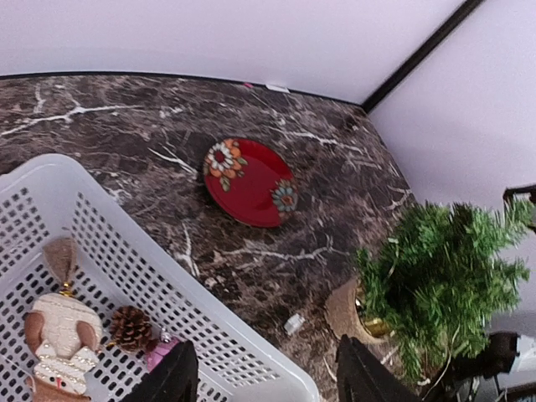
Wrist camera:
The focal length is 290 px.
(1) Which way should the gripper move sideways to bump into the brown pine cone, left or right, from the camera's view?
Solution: Left
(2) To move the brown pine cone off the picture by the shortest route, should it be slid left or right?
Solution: Left
